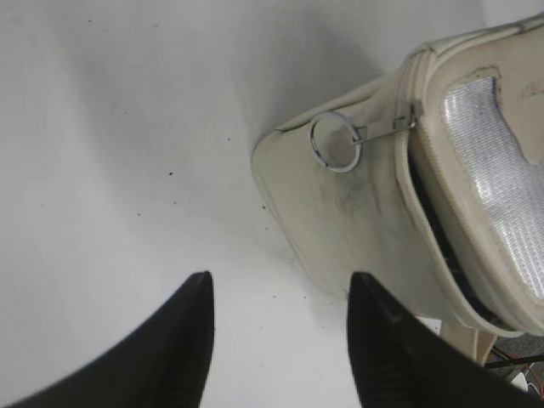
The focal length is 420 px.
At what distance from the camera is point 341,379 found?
29.8 centimetres

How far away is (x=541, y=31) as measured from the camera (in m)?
0.20

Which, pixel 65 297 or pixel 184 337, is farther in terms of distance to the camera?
pixel 65 297

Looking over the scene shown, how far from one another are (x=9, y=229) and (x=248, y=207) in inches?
5.31

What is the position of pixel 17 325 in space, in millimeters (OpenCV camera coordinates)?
(-128, 68, 212)

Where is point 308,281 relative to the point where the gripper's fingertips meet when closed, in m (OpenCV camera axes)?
(0.023, 0.030, 0.175)

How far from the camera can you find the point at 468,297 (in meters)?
0.18

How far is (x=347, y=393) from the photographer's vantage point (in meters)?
0.30

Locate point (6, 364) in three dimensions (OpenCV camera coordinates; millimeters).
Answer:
(-131, 86, 208)

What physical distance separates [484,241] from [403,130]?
0.06 metres

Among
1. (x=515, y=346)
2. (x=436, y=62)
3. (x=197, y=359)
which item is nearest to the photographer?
(x=197, y=359)

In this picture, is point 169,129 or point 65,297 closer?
point 65,297

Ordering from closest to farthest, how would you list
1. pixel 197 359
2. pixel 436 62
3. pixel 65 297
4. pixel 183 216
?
pixel 197 359 → pixel 436 62 → pixel 65 297 → pixel 183 216

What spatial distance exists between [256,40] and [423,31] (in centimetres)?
17.4

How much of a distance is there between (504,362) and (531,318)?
1486mm

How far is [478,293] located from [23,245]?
0.22m

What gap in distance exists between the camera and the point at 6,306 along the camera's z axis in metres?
0.21

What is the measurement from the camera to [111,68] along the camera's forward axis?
249 mm

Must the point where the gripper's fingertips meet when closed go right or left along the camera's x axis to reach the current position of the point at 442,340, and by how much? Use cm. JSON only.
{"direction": "right", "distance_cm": 3.1}

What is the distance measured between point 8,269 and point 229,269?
0.394 ft

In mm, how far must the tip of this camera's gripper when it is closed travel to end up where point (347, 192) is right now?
92

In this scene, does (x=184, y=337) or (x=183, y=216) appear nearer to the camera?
(x=184, y=337)

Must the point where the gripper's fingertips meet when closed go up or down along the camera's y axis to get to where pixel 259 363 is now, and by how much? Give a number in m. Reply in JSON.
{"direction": "down", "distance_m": 0.076}

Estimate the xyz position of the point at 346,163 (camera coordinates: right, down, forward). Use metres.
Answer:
(0.034, -0.012, 0.193)

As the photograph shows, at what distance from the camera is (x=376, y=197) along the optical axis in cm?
18.3

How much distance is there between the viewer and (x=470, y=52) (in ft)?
0.58

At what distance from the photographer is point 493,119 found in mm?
197
